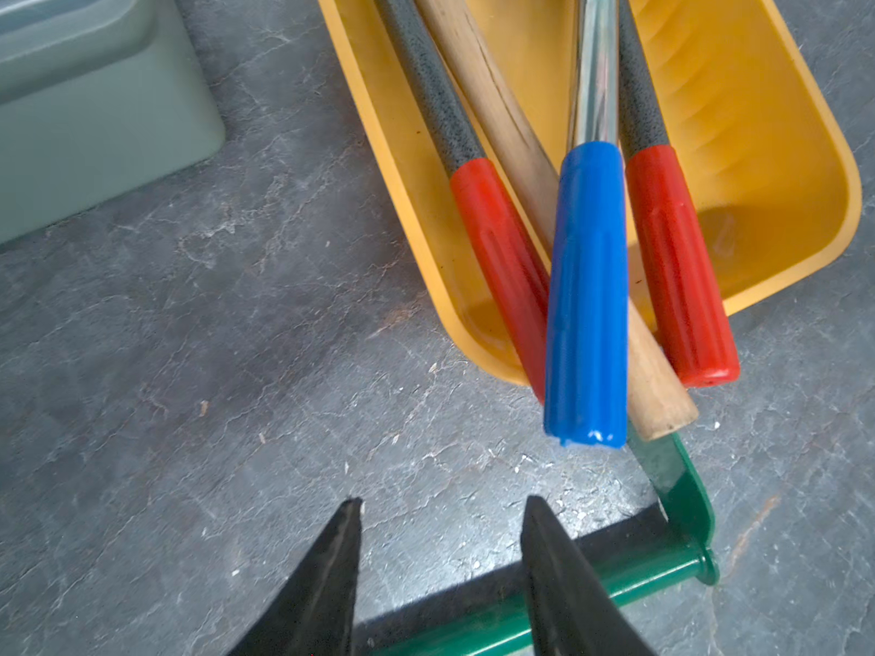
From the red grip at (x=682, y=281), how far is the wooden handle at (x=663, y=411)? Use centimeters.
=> 6cm
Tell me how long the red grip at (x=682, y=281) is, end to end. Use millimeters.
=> 113mm
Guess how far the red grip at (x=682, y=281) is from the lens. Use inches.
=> 6in
